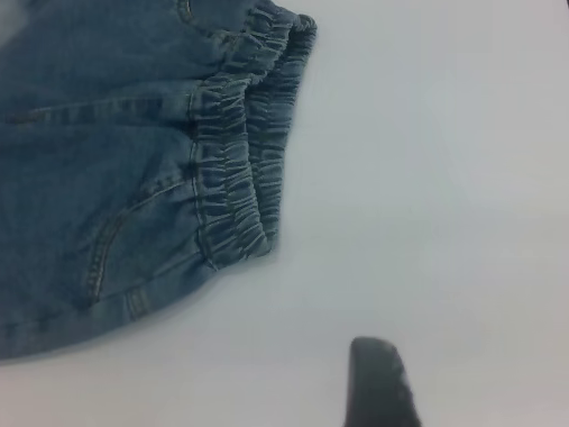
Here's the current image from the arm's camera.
Prompt: Please report the distance between the lens and the surface at x=44, y=282. Report lengths in inches. Answer in JSON.
Response: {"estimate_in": 17.5}

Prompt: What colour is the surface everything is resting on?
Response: The surface is white or very pale grey.

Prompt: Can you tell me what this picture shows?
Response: A blue denim garment with an elasticated waistband lies on a plain pale surface, with a blurry dark gripper finger poking in at the bottom.

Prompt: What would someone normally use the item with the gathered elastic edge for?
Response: It is a piece of clothing, normally worn on the lower body.

Prompt: please estimate depth for the surface at x=139, y=218
Report lengths in inches. Answer in JSON.
Response: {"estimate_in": 18.3}

Prompt: Which object has the greater depth, the surface at x=342, y=144 or the surface at x=226, y=351? Answer in JSON.
Response: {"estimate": "surface at x=342, y=144"}

Prompt: Estimate how far from the lens the waistband located at x=245, y=139 is. Report lengths in inches. Answer in JSON.
Response: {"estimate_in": 19.6}

